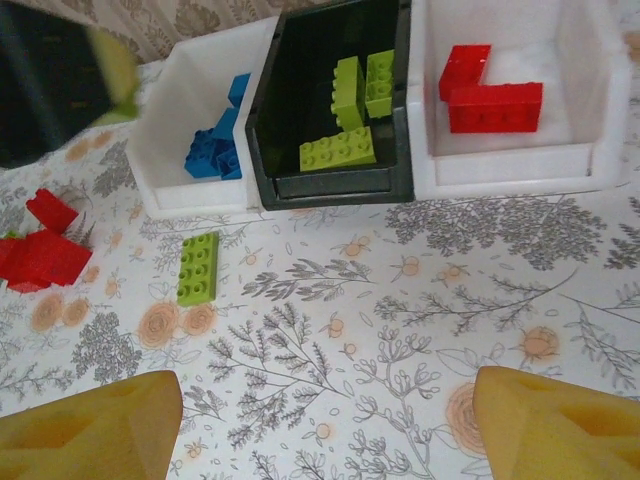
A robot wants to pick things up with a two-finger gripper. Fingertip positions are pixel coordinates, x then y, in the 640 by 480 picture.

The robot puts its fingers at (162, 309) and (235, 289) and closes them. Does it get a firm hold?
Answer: Yes

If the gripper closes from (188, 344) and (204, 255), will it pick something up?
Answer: No

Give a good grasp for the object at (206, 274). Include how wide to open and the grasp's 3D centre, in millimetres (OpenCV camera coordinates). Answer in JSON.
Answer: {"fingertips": [[173, 276], [226, 262]], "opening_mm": 55, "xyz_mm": [-109, 27, 344]}

